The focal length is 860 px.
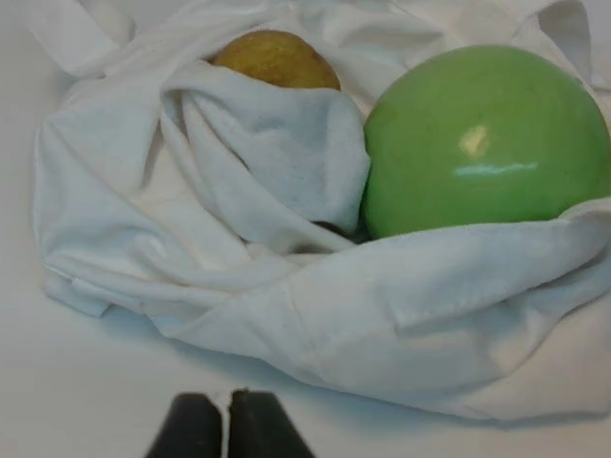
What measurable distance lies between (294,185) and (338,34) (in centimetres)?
8.8

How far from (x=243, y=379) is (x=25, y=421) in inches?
2.81

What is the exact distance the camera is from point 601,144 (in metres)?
0.27

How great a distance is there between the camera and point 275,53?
0.31 meters

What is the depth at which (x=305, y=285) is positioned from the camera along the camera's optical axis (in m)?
0.25

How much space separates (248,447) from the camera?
0.319 ft

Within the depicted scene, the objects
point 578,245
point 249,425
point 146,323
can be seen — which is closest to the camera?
point 249,425

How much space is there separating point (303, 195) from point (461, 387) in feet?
0.25

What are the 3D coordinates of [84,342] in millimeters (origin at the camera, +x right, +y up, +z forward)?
(-76, -39, 293)

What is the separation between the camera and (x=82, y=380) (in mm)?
280

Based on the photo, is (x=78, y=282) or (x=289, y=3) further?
(x=289, y=3)

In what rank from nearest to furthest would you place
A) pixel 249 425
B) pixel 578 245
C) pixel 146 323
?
pixel 249 425 < pixel 578 245 < pixel 146 323

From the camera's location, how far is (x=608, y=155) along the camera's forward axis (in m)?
0.27

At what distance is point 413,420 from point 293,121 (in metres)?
0.10

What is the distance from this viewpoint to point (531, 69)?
0.27 metres

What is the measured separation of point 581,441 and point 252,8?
0.656 ft

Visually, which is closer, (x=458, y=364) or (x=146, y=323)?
(x=458, y=364)

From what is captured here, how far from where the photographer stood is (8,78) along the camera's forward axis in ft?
1.36

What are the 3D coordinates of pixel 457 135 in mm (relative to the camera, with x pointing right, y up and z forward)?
(44, 28, 265)

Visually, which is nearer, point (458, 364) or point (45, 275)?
point (458, 364)

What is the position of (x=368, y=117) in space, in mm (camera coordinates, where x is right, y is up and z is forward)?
(21, 38, 301)

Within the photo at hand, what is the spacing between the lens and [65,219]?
27.9 centimetres

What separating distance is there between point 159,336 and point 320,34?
0.13 m
